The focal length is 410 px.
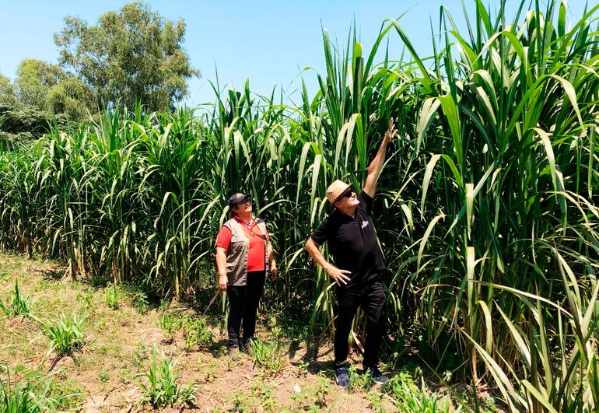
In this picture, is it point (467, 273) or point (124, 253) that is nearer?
point (467, 273)

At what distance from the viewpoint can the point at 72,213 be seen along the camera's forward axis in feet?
16.0

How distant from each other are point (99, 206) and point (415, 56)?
152 inches

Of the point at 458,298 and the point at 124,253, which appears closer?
the point at 458,298

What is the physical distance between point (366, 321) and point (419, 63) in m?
1.63

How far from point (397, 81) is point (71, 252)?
4.26 metres

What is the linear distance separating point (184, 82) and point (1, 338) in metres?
22.0

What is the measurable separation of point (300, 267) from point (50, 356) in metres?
2.00

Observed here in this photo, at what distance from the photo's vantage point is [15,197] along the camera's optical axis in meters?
6.11

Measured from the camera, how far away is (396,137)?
2631mm

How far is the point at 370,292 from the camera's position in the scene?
257cm

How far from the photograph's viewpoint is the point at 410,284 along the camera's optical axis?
8.80 ft

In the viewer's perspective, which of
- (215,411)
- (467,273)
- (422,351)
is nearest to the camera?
(467,273)

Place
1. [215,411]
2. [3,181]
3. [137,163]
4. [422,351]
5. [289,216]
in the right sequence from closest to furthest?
[215,411] → [422,351] → [289,216] → [137,163] → [3,181]

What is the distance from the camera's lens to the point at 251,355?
10.0ft

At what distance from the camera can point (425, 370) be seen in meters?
2.72

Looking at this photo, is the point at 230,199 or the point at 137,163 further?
the point at 137,163

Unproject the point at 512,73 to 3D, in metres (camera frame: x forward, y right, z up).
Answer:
(2.09, 1.08, 0.68)

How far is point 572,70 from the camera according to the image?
1955 millimetres

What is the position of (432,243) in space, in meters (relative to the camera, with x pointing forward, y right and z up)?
(2.58, 0.83, -0.23)

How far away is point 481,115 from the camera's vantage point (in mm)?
2086

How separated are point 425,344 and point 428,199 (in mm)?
1064

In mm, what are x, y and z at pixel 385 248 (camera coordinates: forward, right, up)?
(2859, 598, -292)
